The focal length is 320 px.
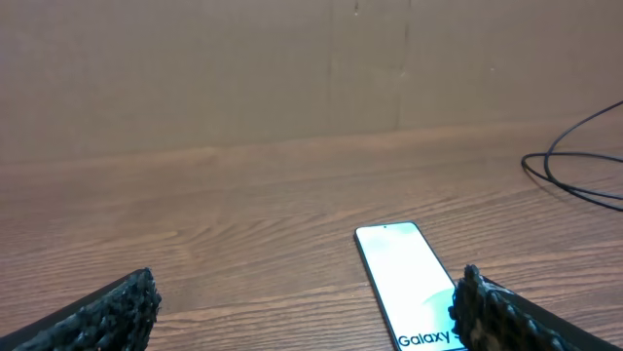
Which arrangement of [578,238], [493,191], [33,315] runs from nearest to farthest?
1. [33,315]
2. [578,238]
3. [493,191]

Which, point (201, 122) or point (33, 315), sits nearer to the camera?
point (33, 315)

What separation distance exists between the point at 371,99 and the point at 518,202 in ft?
1.044

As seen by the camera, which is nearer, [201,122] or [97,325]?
[97,325]

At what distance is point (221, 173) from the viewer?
512mm

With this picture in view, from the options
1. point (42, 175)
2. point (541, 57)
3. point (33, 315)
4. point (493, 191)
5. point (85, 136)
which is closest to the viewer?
point (33, 315)

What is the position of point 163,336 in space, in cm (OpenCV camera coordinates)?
(-12.7, 13.6, 26.6)

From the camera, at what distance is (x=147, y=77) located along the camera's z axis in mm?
533

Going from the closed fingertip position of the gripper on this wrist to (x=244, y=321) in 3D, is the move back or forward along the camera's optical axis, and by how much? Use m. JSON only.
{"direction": "forward", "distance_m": 0.183}

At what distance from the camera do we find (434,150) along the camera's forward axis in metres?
0.571

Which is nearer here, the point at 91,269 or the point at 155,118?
the point at 91,269

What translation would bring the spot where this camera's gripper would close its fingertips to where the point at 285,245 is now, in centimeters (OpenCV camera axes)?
(-3.0, 4.5, 26.8)

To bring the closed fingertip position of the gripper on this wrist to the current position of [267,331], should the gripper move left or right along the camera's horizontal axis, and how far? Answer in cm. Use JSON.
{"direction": "left", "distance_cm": 3.8}

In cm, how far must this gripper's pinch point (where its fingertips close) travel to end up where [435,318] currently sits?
22.1

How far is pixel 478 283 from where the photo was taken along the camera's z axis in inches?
3.46

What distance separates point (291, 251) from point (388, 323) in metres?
0.130

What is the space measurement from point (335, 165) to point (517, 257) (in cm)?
28.5

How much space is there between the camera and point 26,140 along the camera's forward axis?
1.771 feet

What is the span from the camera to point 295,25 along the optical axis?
54.1 cm

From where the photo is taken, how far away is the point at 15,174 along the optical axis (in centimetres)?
52.3

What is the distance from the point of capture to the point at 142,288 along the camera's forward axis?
88 millimetres

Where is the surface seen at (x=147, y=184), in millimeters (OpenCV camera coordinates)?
(-254, 13, 485)

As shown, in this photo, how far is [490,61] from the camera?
638 mm

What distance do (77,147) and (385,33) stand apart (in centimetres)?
59.3

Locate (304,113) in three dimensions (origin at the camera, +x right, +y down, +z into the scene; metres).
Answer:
(-0.016, -0.121, 0.613)

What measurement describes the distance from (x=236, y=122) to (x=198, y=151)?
0.089 metres

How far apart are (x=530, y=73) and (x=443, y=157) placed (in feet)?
1.060
